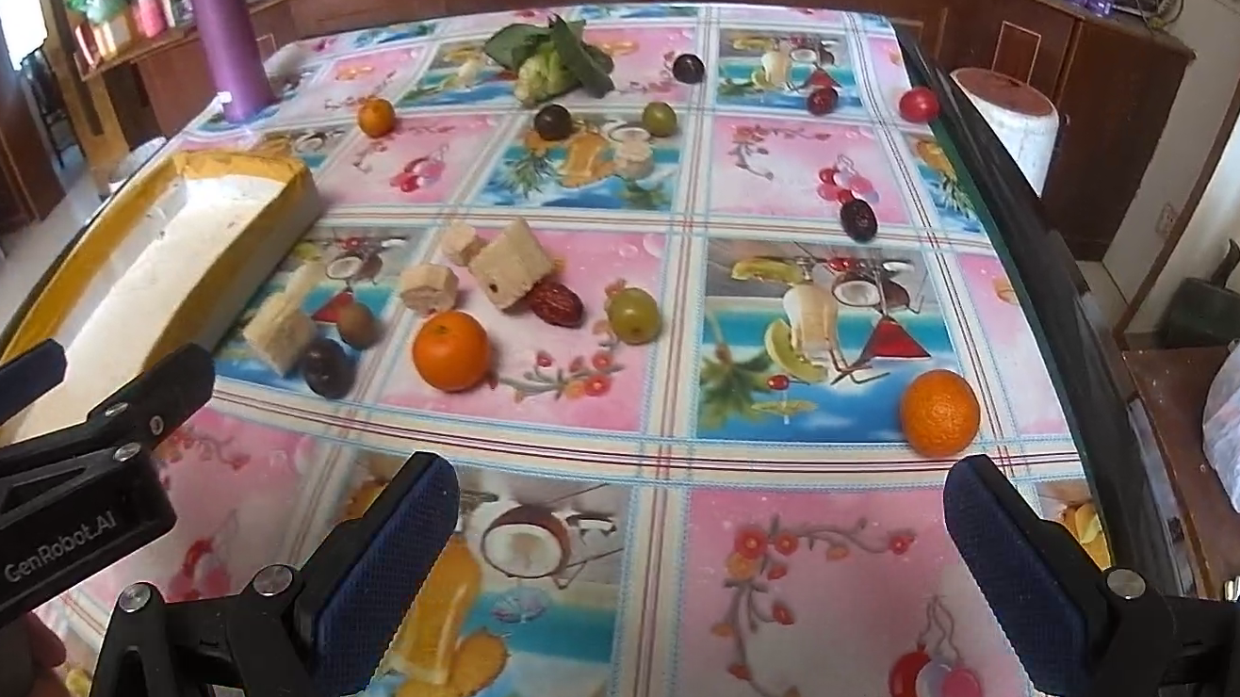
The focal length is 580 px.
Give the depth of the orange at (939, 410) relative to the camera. 20.4 centimetres
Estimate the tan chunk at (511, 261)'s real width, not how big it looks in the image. 3.4 centimetres
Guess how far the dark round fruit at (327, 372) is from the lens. 22.4 centimetres
